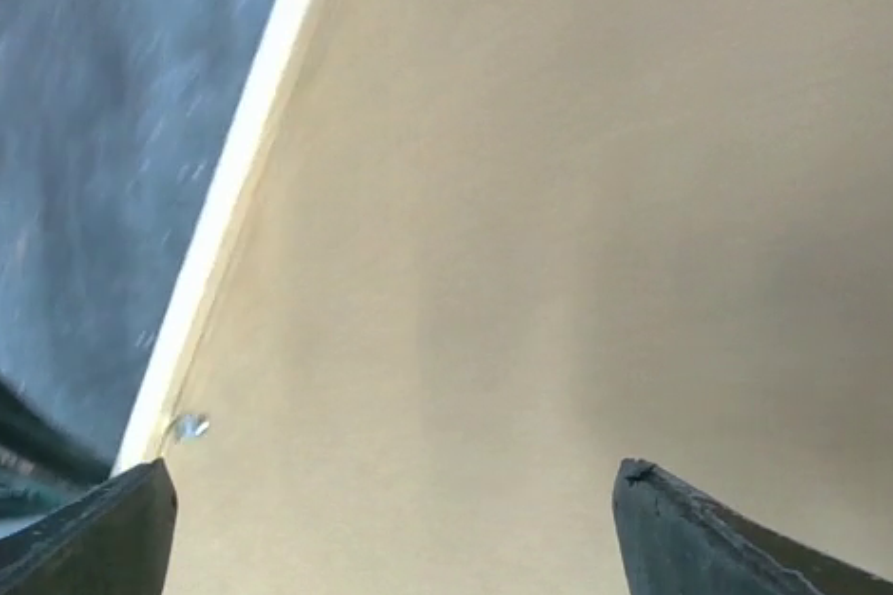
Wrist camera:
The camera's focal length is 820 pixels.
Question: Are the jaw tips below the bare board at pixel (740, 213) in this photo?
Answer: yes

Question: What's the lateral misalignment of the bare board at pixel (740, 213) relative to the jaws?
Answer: right 0.076 meters

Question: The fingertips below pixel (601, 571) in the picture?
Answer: no

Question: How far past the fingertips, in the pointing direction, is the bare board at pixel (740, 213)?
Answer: approximately 0.062 meters

